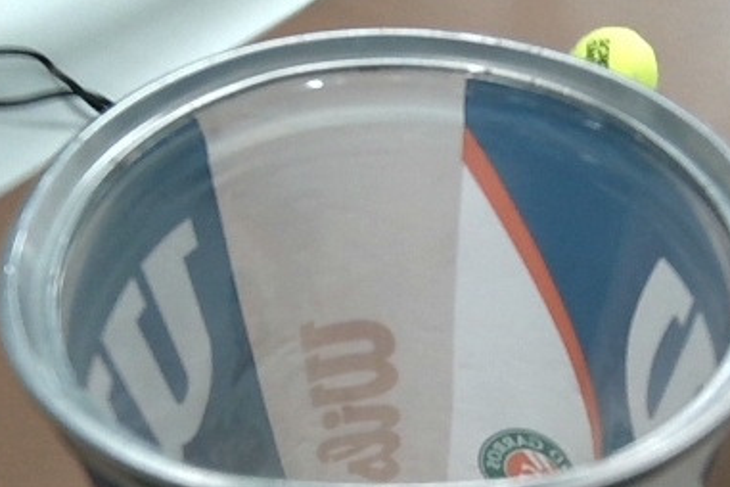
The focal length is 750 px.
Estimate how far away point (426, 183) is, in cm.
13.9
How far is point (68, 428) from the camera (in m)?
0.071
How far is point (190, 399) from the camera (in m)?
0.132
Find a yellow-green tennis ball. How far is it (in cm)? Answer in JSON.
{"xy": [617, 48], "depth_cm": 52.5}
